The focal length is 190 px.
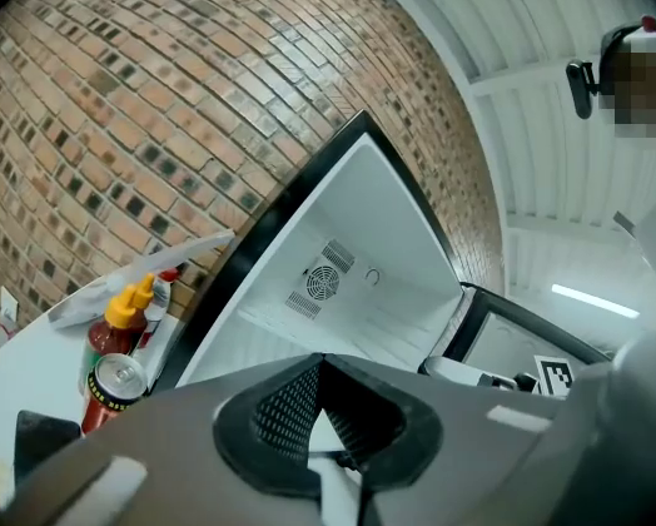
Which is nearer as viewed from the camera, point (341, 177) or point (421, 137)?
point (341, 177)

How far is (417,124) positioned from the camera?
2.183 feet

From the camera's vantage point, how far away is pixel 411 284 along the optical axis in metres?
0.465

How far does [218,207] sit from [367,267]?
16.04 inches

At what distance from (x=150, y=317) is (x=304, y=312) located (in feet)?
1.011

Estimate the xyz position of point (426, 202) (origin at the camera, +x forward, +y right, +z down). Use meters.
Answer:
(0.247, 0.140, -0.087)

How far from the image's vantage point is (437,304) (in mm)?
383

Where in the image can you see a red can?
[115, 382]

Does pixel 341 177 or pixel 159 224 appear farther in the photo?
pixel 159 224

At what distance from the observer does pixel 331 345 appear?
474mm

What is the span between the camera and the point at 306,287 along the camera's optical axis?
0.418 meters

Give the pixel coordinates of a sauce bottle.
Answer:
(123, 326)

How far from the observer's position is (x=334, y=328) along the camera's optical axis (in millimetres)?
481

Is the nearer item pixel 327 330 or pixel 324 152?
pixel 324 152

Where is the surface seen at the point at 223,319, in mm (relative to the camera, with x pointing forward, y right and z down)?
(154, -95, 52)

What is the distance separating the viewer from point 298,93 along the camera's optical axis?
0.429m

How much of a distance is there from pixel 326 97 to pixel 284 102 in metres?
0.139

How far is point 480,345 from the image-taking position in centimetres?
28.6

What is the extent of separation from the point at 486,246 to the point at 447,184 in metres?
0.872
